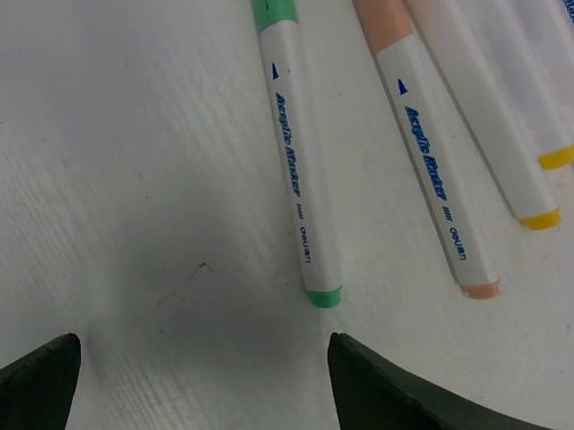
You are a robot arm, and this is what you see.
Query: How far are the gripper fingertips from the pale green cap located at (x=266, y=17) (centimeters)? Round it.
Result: 11 cm away.
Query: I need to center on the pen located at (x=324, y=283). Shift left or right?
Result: Right!
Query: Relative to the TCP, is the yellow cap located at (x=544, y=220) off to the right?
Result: yes
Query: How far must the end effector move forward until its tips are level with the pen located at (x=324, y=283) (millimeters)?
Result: Around 18 mm forward.
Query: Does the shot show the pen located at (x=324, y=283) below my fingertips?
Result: No.
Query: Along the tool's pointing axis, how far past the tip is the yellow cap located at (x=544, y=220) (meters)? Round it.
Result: Around 0.03 m forward.
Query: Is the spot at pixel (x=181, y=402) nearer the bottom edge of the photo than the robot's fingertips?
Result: Yes.
